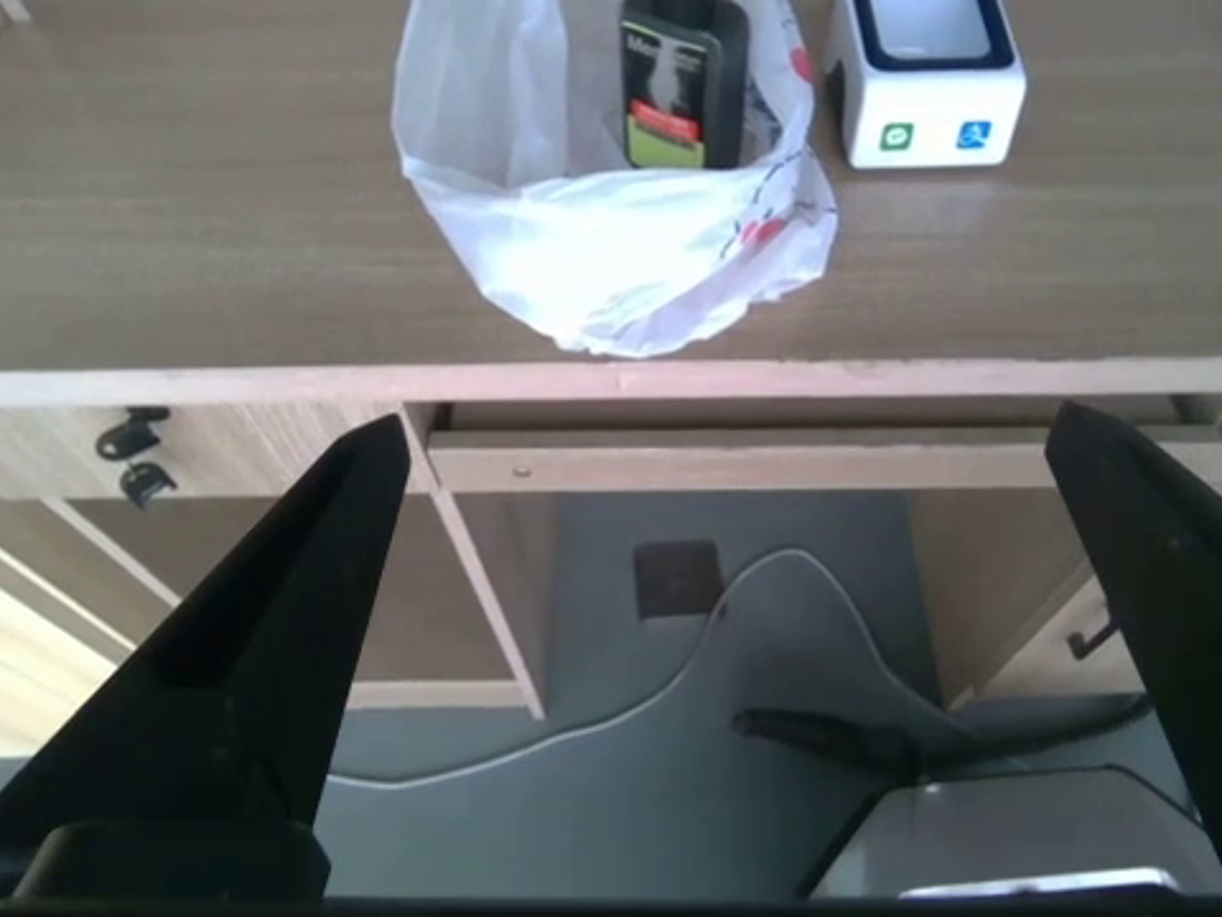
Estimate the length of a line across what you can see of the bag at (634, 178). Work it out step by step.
Real size ≈ 21.4 cm
Edge pixels: (411, 178), (826, 178)
Size in pixels = 826 - 411 = 415 px
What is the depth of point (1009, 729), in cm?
99.8
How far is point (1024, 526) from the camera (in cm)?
77.7
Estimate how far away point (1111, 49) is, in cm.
56.4
